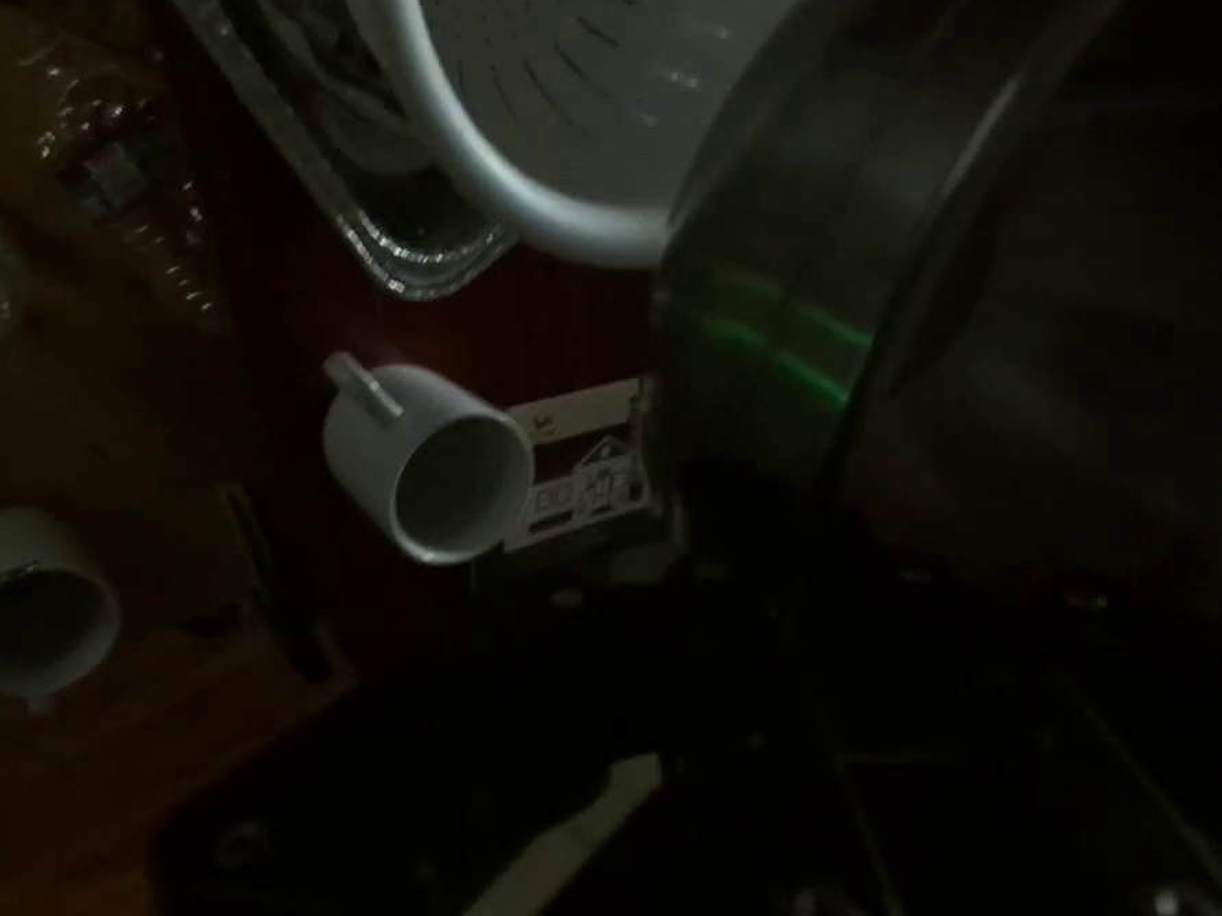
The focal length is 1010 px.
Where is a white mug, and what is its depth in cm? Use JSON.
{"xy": [458, 506], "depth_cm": 54.8}
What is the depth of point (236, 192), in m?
0.49
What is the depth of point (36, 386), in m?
0.60
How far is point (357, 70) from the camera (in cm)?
45.0
